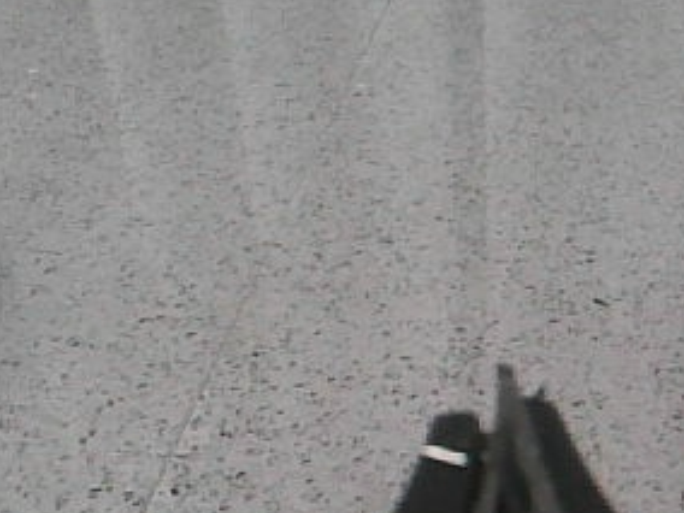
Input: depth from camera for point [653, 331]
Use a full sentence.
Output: As far as I can tell, point [653, 331] is 390 mm from the camera.
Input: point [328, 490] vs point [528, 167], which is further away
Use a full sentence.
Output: Comparing how far point [328, 490] and point [528, 167] are from the camera, the farther is point [528, 167].
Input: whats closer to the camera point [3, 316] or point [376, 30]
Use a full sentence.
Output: From the camera's viewpoint, the closer of point [3, 316] and point [376, 30] is point [3, 316].
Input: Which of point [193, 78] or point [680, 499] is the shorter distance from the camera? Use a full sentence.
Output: Between point [193, 78] and point [680, 499], the one closer to the camera is point [680, 499].
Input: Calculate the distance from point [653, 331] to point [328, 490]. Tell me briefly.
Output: The distance from point [653, 331] to point [328, 490] is 123 mm.
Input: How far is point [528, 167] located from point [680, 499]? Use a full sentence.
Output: The vector from point [528, 167] to point [680, 499] has a length of 187 mm.
